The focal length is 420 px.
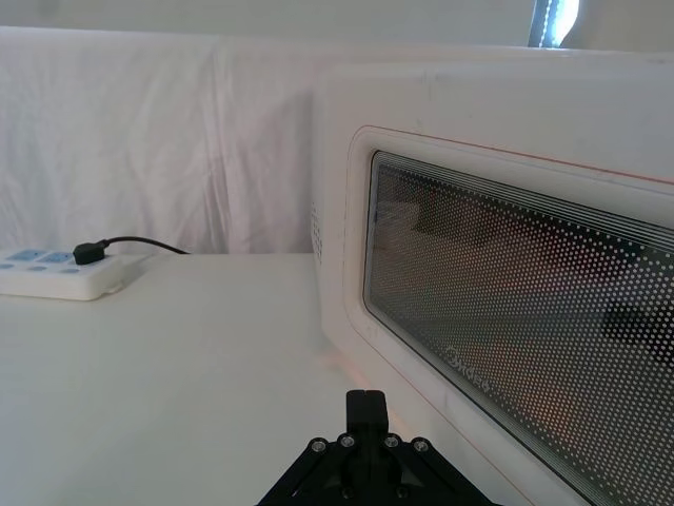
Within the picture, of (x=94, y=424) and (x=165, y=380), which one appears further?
(x=165, y=380)

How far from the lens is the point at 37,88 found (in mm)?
586

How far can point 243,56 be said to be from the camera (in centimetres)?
59.4

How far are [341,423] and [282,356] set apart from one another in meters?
0.101

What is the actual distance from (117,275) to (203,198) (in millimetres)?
196

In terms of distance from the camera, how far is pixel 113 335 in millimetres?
416

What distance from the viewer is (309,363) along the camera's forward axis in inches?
14.97

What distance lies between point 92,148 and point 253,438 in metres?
0.533

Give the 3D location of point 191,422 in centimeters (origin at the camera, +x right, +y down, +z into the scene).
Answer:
(-11.1, 12.6, 30.8)

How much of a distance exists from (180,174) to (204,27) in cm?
32.2

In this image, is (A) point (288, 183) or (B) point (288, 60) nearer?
(B) point (288, 60)

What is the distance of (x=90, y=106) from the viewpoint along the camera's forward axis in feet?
1.965

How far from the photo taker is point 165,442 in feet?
0.949

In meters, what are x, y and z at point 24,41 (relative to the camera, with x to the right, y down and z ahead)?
(-0.432, -0.288, 0.567)

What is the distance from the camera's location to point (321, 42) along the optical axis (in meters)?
0.610

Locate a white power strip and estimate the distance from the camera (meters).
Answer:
[63,272], 0.481 meters

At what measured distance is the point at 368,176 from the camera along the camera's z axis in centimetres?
29.6

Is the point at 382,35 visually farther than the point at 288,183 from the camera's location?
Yes
